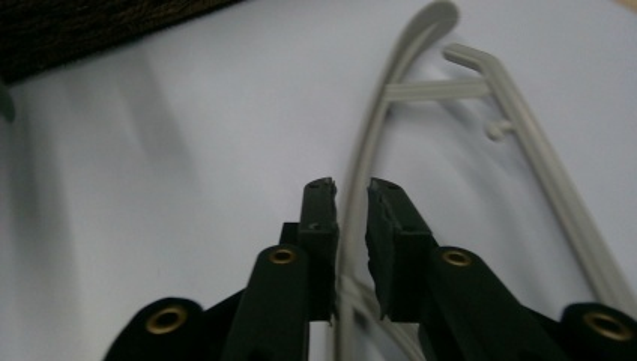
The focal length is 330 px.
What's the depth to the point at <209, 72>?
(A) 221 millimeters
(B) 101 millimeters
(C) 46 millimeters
(A) 221 millimeters
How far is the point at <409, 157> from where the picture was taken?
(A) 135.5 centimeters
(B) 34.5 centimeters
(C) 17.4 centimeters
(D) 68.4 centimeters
(C) 17.4 centimeters
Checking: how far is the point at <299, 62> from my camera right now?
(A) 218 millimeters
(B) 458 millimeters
(A) 218 millimeters
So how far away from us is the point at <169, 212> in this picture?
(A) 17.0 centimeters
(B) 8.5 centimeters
(A) 17.0 centimeters
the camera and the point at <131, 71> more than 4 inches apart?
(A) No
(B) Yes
(B) Yes
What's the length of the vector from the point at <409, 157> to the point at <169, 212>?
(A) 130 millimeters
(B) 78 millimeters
(A) 130 millimeters
